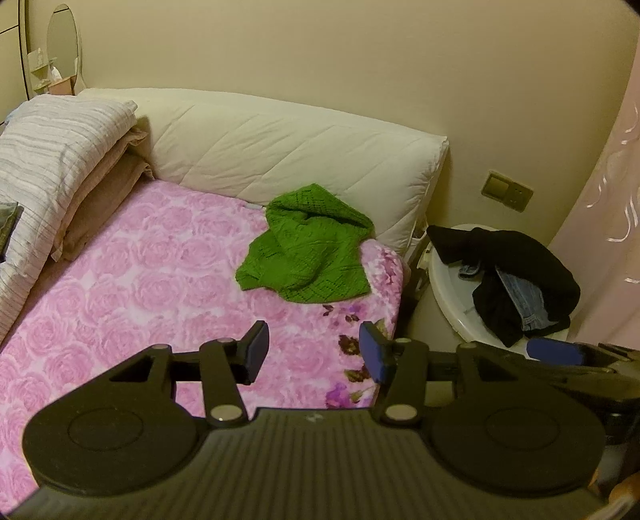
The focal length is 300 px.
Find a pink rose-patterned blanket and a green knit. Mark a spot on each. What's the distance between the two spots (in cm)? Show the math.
Pink rose-patterned blanket: pixel (154, 279), depth ≈ 63.6 cm
Green knit: pixel (307, 255), depth ≈ 62.1 cm
Gap in the image plane ≈ 36.7 cm
Depth gap = 63.6 - 62.1 = 1.5 cm
Total distance = sqrt(gap in the image plane^2 + depth gap^2) = sqrt(36.7^2 + 1.5^2) = 36.7 cm
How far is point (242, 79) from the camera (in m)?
0.786
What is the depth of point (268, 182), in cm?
76.2
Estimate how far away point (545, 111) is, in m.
0.579
